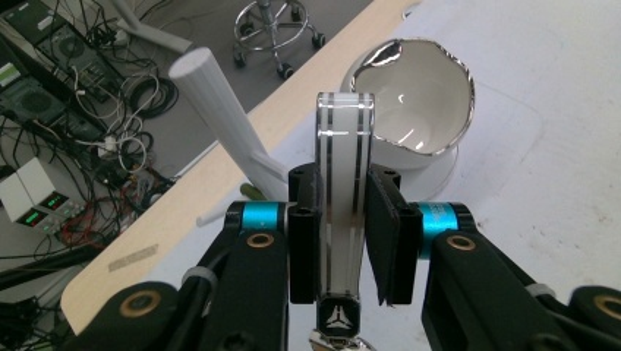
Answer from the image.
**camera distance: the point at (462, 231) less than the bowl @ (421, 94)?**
Yes

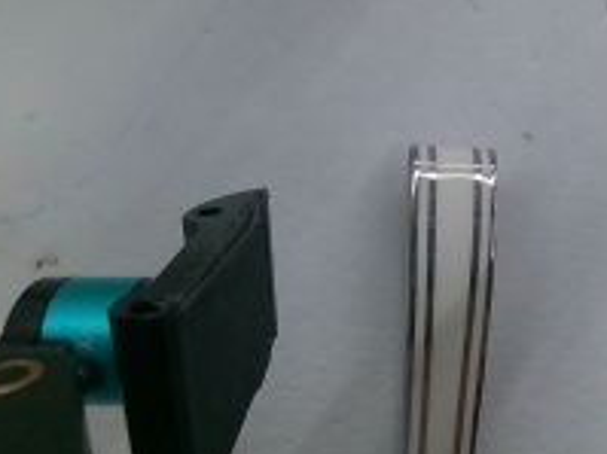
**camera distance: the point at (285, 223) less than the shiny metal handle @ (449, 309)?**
No

